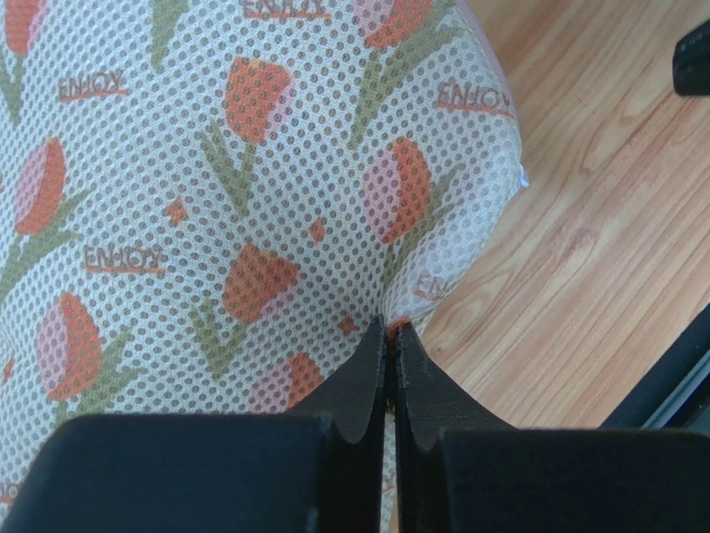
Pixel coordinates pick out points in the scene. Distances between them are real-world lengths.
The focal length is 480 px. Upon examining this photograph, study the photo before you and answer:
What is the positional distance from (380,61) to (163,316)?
0.091 metres

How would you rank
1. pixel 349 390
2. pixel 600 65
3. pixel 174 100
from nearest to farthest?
1. pixel 349 390
2. pixel 174 100
3. pixel 600 65

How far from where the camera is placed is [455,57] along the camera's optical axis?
0.416ft

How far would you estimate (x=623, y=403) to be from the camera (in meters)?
0.191

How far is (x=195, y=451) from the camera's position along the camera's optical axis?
0.109ft

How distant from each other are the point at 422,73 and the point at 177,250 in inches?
3.22

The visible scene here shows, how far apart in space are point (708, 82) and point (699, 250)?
4.96 inches

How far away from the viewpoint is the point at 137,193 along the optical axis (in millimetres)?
132

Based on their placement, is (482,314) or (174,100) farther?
(482,314)

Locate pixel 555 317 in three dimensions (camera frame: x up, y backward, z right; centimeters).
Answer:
(-2.1, -18.8, 8.1)

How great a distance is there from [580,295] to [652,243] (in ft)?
0.114

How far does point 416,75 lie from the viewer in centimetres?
13.0

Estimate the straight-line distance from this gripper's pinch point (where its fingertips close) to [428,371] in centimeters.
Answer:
4.9

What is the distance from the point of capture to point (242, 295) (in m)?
0.139

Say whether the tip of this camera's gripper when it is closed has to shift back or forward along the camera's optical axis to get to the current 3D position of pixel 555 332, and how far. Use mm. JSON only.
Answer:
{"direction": "forward", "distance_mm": 40}

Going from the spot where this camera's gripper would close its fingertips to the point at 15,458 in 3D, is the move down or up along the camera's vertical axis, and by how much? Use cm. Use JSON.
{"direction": "down", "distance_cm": 3.4}

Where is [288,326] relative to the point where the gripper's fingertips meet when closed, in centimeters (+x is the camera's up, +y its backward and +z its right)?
(0.3, 0.5, -3.1)

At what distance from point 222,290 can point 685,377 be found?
186 millimetres

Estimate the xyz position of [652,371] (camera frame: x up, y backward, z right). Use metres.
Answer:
(-0.044, -0.188, 0.123)

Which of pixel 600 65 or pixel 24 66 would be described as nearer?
pixel 24 66

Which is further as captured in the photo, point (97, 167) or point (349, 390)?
point (97, 167)

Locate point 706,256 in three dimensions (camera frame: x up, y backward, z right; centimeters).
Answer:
(0.4, -17.9, 14.0)

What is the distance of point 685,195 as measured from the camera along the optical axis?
0.177 meters

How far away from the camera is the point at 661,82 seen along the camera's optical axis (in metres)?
0.173

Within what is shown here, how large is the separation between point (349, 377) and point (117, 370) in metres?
0.075

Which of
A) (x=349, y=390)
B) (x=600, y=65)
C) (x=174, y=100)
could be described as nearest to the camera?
(x=349, y=390)

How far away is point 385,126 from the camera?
13.4 cm
